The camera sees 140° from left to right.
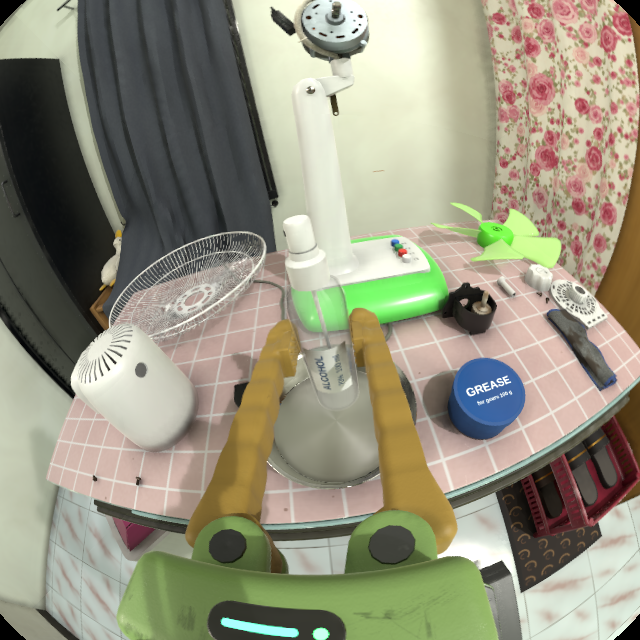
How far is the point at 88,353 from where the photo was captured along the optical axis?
0.202 meters

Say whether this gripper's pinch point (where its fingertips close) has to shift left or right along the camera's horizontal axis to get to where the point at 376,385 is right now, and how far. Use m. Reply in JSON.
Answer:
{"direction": "right", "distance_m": 0.019}

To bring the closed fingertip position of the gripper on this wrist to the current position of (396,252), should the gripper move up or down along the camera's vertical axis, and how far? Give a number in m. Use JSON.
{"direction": "up", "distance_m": 0.115}

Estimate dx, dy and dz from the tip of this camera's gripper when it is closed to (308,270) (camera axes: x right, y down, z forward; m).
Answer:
(-0.008, -0.033, -0.047)

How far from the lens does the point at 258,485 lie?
0.067m

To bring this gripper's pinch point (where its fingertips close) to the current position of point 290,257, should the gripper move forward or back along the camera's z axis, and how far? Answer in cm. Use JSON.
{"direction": "back", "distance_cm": 4.5}

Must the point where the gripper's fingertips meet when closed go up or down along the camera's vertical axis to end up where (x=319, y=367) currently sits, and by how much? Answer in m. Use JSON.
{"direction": "down", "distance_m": 0.021}

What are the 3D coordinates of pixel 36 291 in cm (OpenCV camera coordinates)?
(-114.9, -11.6, 60.6)

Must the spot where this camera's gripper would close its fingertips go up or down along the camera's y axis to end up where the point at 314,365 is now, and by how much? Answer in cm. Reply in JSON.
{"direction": "down", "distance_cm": 2.0}

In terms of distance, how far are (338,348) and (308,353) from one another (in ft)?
0.060

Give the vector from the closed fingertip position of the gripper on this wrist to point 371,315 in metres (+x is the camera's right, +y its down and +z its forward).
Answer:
(0.029, -0.011, -0.015)

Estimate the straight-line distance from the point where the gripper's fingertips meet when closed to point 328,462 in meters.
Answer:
0.126

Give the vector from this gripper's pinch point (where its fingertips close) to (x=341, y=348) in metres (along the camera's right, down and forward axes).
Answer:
(0.010, 0.008, -0.018)

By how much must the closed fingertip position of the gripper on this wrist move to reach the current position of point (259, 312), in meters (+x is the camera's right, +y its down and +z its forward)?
(-0.100, -0.021, 0.241)

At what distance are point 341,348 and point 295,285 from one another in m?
0.048

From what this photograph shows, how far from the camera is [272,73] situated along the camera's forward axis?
617 millimetres

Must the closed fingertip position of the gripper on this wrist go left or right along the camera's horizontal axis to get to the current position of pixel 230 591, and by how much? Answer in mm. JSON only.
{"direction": "left", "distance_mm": 16}

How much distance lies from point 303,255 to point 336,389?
98 mm

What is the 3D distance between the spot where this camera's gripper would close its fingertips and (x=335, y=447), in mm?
120

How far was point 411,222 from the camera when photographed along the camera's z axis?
3.465 ft
